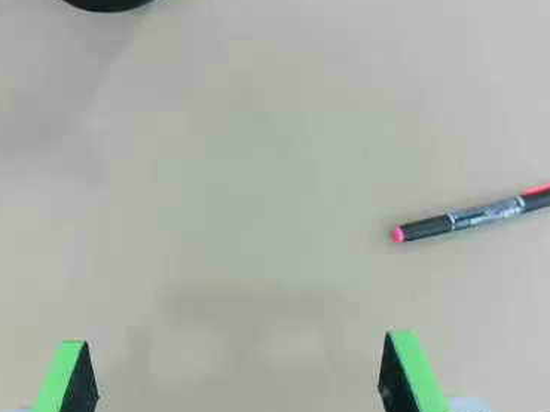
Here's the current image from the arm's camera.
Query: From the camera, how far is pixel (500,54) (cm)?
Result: 32.3 cm
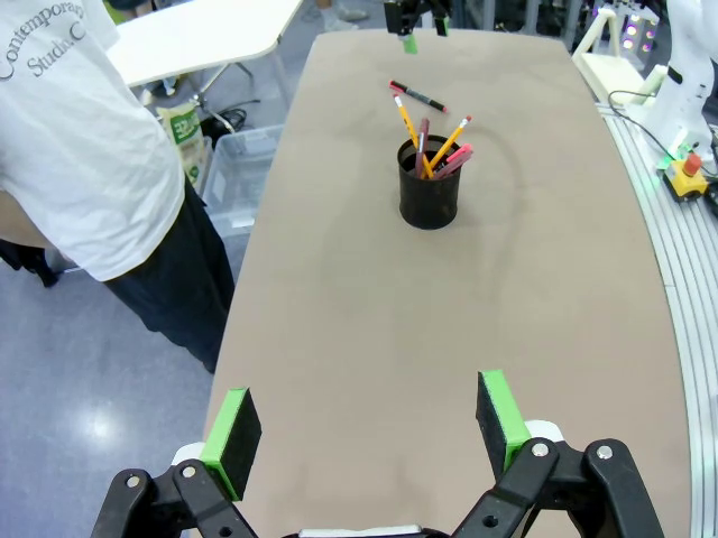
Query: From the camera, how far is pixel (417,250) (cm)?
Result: 53.7 cm
